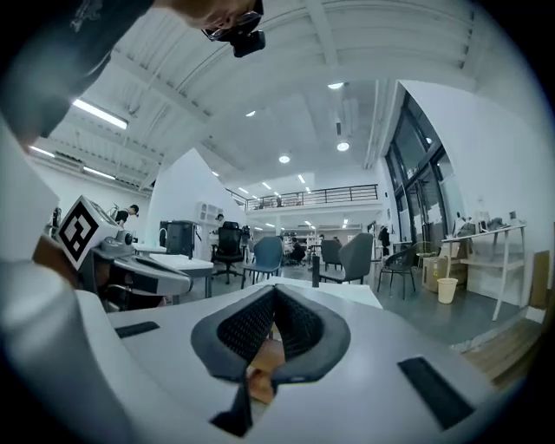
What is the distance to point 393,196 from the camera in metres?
4.151

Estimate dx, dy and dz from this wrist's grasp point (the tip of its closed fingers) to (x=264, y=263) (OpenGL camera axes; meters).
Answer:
(-0.172, -0.572, -1.644)

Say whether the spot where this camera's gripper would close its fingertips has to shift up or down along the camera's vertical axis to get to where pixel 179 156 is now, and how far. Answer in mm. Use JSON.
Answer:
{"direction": "up", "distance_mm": 1373}

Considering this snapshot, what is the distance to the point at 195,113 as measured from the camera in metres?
1.425

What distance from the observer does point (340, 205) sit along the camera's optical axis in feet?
19.287

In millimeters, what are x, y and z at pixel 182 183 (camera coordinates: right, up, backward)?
(-2685, 992, -3180)

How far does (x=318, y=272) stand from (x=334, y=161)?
6.970m

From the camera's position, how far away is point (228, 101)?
1.374 metres

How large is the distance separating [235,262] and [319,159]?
6.410 metres

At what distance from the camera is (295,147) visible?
5.965 m

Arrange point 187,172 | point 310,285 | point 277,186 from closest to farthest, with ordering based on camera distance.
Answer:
point 310,285
point 187,172
point 277,186

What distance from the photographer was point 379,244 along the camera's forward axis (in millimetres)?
4658

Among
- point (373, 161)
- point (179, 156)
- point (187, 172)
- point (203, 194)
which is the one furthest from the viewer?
point (373, 161)

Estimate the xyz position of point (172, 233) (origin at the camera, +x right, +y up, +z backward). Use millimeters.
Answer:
(-2074, -307, -2170)

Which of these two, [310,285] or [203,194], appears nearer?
[310,285]

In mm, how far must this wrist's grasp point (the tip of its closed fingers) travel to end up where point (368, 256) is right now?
1333

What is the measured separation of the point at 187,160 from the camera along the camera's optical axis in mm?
3331

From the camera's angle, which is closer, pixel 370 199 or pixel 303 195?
pixel 370 199

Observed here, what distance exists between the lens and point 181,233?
2.216m

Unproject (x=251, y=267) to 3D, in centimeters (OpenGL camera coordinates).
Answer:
(-29.6, -58.4, -147.3)

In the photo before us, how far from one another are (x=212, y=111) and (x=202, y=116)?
17.0cm

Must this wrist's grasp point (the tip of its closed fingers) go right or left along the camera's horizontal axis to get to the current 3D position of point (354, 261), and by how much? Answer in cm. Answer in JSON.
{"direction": "right", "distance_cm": 66.9}

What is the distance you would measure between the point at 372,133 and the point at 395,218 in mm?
3345

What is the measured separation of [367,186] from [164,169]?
25.277 ft

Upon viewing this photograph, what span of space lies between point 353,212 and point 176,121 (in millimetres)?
6974

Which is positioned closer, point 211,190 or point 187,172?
point 187,172

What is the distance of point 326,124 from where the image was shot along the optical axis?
173.70 inches
